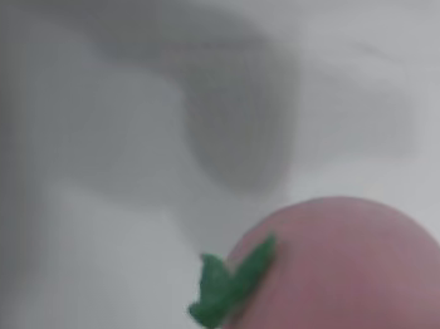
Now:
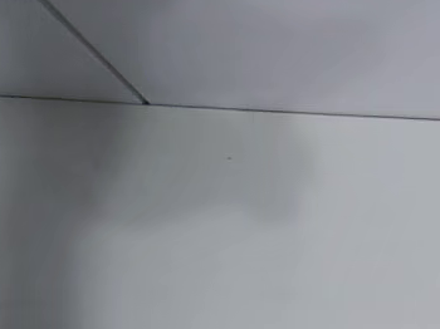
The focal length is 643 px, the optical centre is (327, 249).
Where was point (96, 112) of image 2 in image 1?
out of view
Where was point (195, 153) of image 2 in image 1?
out of view
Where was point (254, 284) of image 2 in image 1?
out of view
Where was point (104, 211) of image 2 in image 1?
out of view
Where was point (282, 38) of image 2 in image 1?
out of view
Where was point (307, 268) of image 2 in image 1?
out of view
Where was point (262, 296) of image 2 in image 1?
out of view
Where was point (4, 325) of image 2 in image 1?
out of view
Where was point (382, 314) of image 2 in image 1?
out of view
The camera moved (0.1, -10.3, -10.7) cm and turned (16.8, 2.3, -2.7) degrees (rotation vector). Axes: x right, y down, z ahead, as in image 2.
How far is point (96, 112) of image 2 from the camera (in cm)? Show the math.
Same point in image 1: out of view, so can't triangulate
Depth ≈ 35.9 cm
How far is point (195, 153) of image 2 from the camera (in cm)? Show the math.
Same point in image 1: out of view, so can't triangulate
Depth ≈ 35.3 cm
